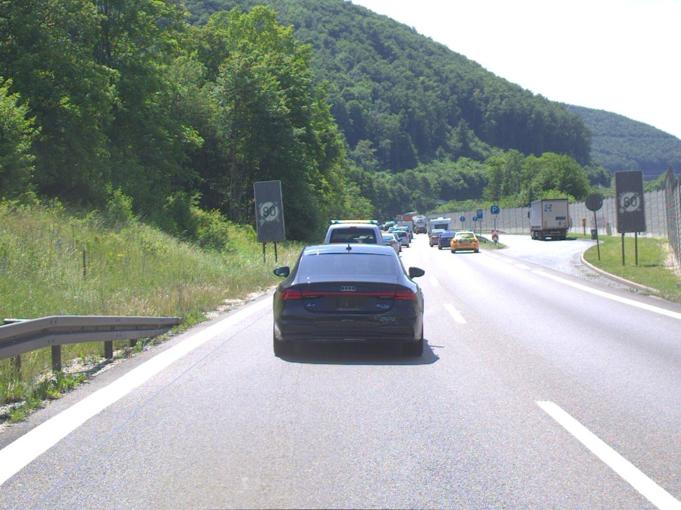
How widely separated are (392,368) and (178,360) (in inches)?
106

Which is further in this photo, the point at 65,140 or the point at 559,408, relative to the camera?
the point at 65,140

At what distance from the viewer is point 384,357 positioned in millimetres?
18110

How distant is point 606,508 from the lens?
8399mm

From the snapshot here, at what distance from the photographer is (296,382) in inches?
594

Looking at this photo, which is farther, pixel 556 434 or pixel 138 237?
pixel 138 237

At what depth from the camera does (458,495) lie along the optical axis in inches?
338

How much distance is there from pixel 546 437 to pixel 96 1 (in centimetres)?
4479

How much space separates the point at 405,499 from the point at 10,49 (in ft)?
148

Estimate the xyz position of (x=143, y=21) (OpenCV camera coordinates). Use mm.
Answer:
(-8248, -9729, 60842)

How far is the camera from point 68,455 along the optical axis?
10.1 m

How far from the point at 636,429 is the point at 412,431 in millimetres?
1839

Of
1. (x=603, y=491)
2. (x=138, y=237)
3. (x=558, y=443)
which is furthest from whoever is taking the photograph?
(x=138, y=237)

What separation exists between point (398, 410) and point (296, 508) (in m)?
4.67

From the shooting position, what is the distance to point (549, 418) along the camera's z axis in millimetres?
12235

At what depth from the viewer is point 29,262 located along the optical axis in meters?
29.3

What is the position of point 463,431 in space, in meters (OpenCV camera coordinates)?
(0.96, 1.37, 11.40)

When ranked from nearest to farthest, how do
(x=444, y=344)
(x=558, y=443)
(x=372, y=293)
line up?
(x=558, y=443)
(x=372, y=293)
(x=444, y=344)

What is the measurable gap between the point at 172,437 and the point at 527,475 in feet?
9.37

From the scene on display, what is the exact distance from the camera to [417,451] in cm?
1031

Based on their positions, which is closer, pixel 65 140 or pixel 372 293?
pixel 372 293

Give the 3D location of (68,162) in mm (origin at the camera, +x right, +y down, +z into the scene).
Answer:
(-9445, -3183, 50442)

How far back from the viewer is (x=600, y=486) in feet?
29.7
